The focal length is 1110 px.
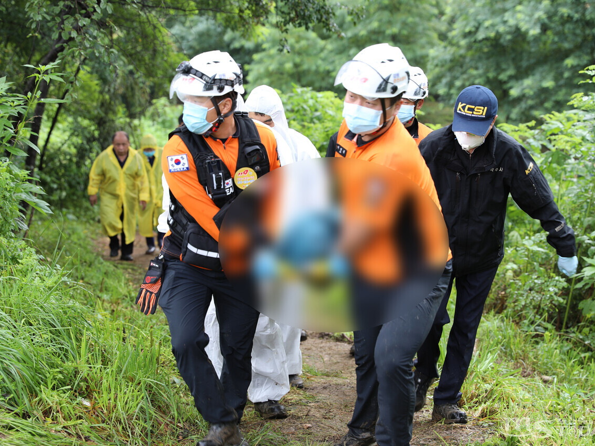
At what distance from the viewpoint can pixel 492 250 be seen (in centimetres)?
661

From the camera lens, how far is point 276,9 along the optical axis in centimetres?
1273

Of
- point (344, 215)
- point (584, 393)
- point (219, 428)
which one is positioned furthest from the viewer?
point (584, 393)

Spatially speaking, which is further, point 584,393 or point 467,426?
point 584,393

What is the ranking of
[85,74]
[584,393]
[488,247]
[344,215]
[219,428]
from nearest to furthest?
[344,215] < [219,428] < [488,247] < [584,393] < [85,74]

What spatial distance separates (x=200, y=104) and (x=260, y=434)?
1918 millimetres

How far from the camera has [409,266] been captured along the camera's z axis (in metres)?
4.73

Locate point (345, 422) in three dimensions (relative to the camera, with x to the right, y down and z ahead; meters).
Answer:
(0.30, 1.25, 6.98)

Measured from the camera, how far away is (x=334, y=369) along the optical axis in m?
8.86

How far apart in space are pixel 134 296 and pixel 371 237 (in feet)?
23.3

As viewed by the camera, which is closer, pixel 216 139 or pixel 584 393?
pixel 216 139

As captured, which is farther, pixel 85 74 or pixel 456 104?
pixel 85 74

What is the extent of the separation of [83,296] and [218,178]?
414cm

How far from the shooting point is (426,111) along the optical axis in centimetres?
4152

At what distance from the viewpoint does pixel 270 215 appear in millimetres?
4815

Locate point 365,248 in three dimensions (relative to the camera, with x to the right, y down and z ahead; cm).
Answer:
(28, 11, 467)

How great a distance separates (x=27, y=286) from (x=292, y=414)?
1.85 metres

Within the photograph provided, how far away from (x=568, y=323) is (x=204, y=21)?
36433mm

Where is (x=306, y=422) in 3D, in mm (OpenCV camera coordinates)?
(58, 1233, 6876)

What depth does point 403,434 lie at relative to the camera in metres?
5.22

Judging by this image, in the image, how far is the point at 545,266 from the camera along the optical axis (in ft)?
34.5

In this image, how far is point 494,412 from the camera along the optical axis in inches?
280

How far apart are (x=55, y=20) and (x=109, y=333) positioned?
13.6 feet
